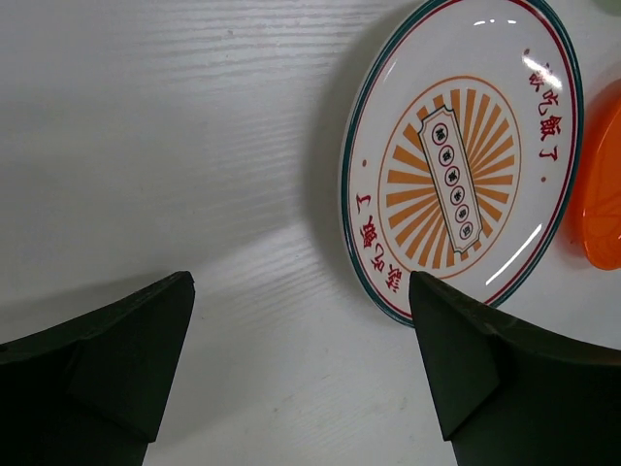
Q: Is the spot at x=94, y=324 farther from the camera than the spot at x=122, y=73? (Y/N)
A: N.
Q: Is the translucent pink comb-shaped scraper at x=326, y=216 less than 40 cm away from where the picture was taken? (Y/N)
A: Not in view.
Q: How far is the spot at x=373, y=368 from where the picture was taken? Roughly is fine.
A: 23 cm.
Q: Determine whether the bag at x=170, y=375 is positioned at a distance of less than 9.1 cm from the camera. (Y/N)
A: Not visible.
